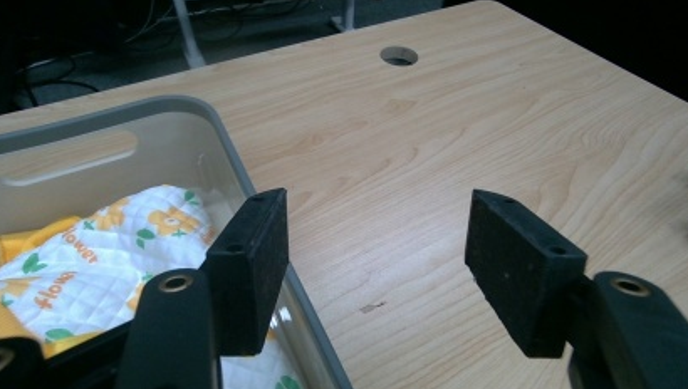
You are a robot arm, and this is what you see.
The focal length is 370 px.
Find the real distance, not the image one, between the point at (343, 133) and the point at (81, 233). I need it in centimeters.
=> I get 23.2 centimeters.
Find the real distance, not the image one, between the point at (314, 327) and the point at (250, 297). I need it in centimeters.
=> I get 8.9 centimeters.
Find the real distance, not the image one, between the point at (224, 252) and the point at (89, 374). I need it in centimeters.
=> I get 2.9 centimeters.
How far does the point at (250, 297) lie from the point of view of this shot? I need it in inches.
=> About 2.8 inches.
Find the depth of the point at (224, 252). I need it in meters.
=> Its depth is about 0.070 meters.
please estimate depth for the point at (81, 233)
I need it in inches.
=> 9.0 inches, roughly.
